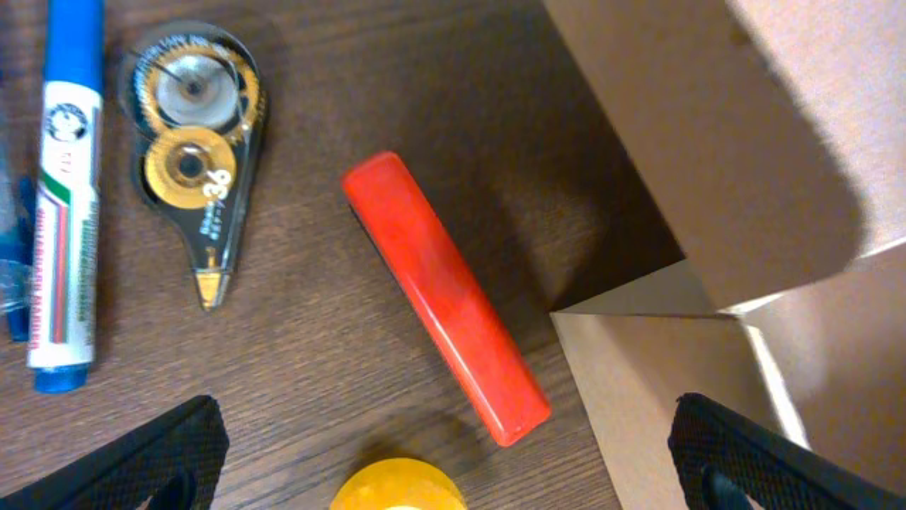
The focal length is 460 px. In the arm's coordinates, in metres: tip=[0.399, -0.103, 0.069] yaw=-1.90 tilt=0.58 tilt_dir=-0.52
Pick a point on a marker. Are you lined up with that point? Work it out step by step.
Marker: at (64, 184)
Where the gripper would land: (423, 366)
Error right in the picture ~ -0.121 m
Error up in the picture ~ 0.061 m
Picture right, in the arm's axes = (cos(yaw), sin(yaw)) = (cos(-1.90), sin(-1.90)) = (-0.323, -0.946)
Picture up, in the arm's axes = (-sin(yaw), cos(yaw)) = (0.946, -0.323)
Move = error right * picture right + error up * picture up = -0.121 * (-0.323, -0.946) + 0.061 * (0.946, -0.323) = (0.097, 0.095) m
Target = tip + move = (0.399, -0.103) + (0.097, 0.095) = (0.496, -0.008) m
Length of the move = sqrt(0.097**2 + 0.095**2) = 0.136 m
Lined up (within 0.02 m)? 0.136 >= 0.02, so no
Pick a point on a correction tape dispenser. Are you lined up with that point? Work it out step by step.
Correction tape dispenser: at (191, 156)
Where the gripper would land: (423, 366)
Error right in the picture ~ -0.083 m
Error up in the picture ~ 0.074 m
Picture right, in the arm's axes = (cos(yaw), sin(yaw)) = (cos(-1.90), sin(-1.90)) = (-0.323, -0.946)
Picture up, in the arm's axes = (-sin(yaw), cos(yaw)) = (0.946, -0.323)
Move = error right * picture right + error up * picture up = -0.083 * (-0.323, -0.946) + 0.074 * (0.946, -0.323) = (0.097, 0.055) m
Target = tip + move = (0.399, -0.103) + (0.097, 0.055) = (0.496, -0.048) m
Length of the move = sqrt(0.097**2 + 0.055**2) = 0.112 m
Lined up (within 0.02 m)? 0.112 >= 0.02, so no
